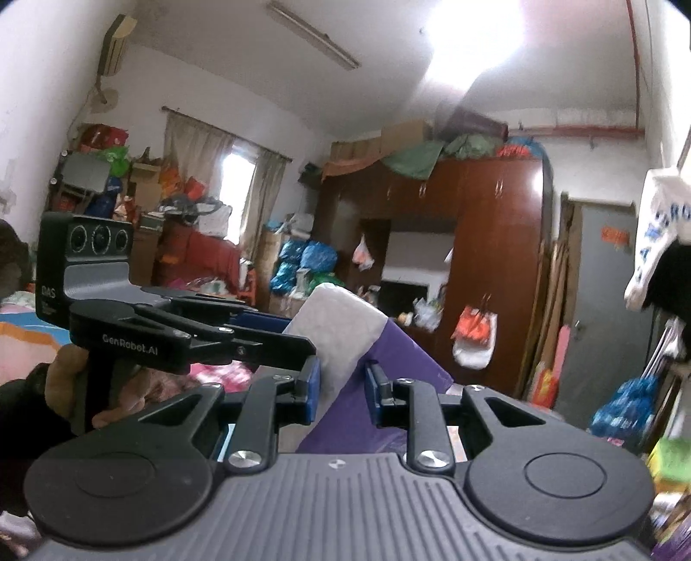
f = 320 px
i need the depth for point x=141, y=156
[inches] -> 101.4 inches
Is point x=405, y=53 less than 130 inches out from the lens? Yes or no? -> Yes
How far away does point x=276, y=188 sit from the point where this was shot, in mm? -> 3914 millimeters
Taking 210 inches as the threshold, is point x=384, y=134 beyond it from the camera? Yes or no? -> No
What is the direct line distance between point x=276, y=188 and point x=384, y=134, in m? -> 1.507 meters
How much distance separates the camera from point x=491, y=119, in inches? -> 102.9 inches
